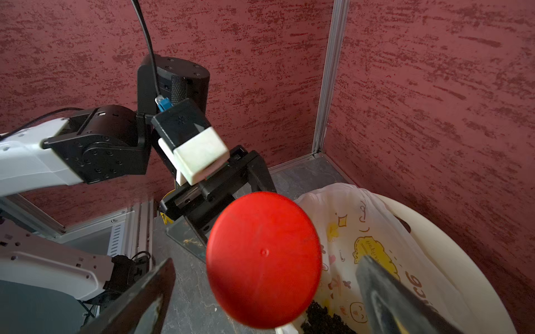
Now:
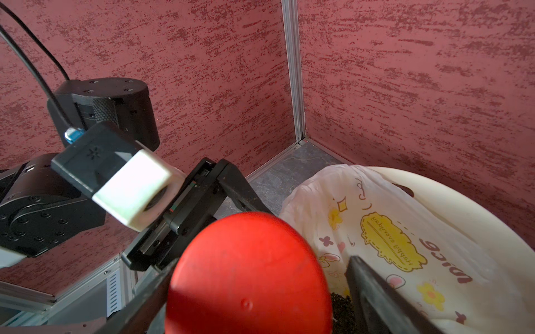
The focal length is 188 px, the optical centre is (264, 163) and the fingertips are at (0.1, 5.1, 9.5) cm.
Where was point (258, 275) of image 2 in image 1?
[275, 236]
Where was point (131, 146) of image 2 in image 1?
[206, 124]
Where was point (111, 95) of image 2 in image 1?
[185, 75]
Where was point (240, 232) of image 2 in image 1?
[268, 204]
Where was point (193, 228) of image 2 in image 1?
[217, 198]
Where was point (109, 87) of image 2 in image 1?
[183, 67]
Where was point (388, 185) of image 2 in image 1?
[389, 215]
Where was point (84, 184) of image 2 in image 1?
[170, 139]
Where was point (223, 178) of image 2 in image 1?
[251, 166]
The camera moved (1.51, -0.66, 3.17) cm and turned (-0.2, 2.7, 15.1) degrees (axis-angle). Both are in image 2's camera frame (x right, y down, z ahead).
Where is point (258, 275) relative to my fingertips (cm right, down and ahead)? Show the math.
Match in image 1: (275, 236)
Lens distortion: small
With the camera's turn undone = (275, 236) rotated by (0.2, -2.7, -15.1) degrees = (285, 231)
Shift in y = 231 - 275 = -44 px
Pixels from centre = 231 - 163 = 68 px
Depth = (focal length × move down - pixels from centre × move ahead) / shift = (188 × (-0.66) - 68 × 3.17) / (-44) = (-124.08 - 215.56) / (-44) = -339.64 / (-44) = 7.7 cm
Right of the camera ≈ -0.3 cm
Down from the camera ≈ 4.3 cm
Offset = (right, down, depth) - fingertips = (-0.3, 4.3, 7.7) - (0.1, 5.1, 9.5) = (-0.4, -0.8, -1.8) cm
Between the fingers? maybe
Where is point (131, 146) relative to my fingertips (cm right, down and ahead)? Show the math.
Match in image 1: (206, 124)
Lens distortion: small
With the camera's turn undone = (206, 124) rotated by (0.2, -2.7, -15.1) degrees = (188, 141)
Shift in x = 188 - 131 = 57 px
Pixels from centre = 188 - 264 = -76 px
Depth = (focal length × move right - pixels from centre × move ahead) / shift = (188 × 1.51 - (-76) × 3.17) / 57 = (283.88 - (-240.92)) / 57 = 524.8 / 57 = 9.2 cm
Right of the camera = (x - centre x) × depth / focal length = (131 - 264) × 9.2 / 188 = -6.5 cm
Down from the camera = (y - centre y) × depth / focal length = (146 - 163) × 9.2 / 188 = -0.8 cm
Offset = (right, down, depth) - fingertips = (-6.5, -0.8, 9.2) - (0.1, 5.1, 9.5) = (-6.6, -5.9, -0.3) cm
Between the fingers? no
